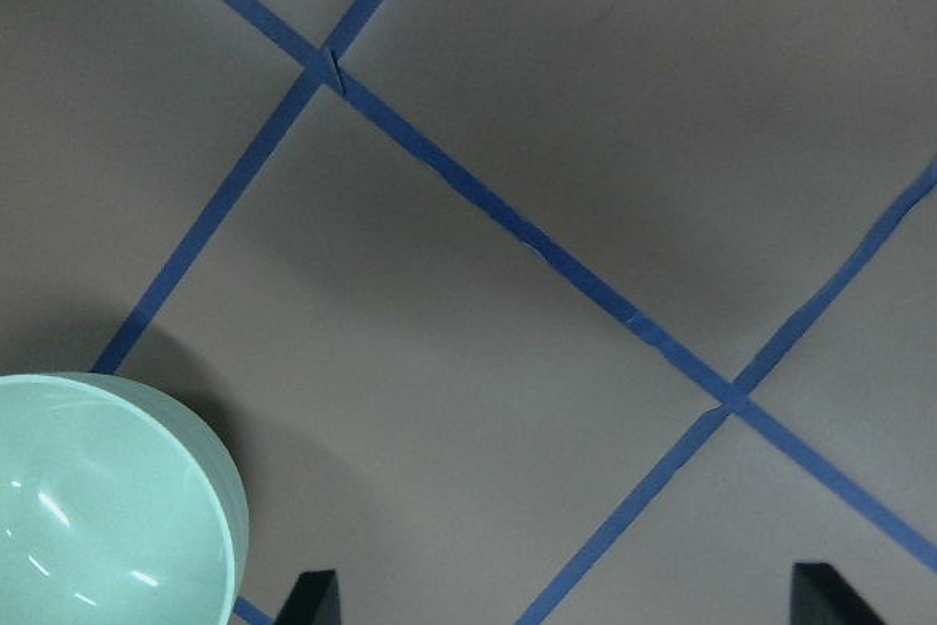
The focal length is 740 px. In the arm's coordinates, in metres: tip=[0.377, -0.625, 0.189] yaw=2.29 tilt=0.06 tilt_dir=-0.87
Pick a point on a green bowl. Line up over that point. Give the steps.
Green bowl: pixel (118, 506)
Going straight down, the gripper lands at: (558, 399)
Gap right in the image: about -0.209 m
Gap up in the image: about -0.049 m
Image right, in the arm's axes = (cos(yaw), sin(yaw)) = (cos(2.29), sin(2.29)) = (-0.659, 0.752)
Image up, in the arm's axes = (-sin(yaw), cos(yaw)) = (-0.752, -0.659)
Move = gap right * image right + gap up * image up = -0.209 * (-0.659, 0.752) + (-0.049) * (-0.752, -0.659) = (0.175, -0.125) m
Target = tip + move = (0.377, -0.625) + (0.175, -0.125) = (0.552, -0.750) m
Length of the move = sqrt(0.175^2 + (-0.125)^2) = 0.215 m
Lined up before the move (within 0.02 m)? 0.215 >= 0.02, so no
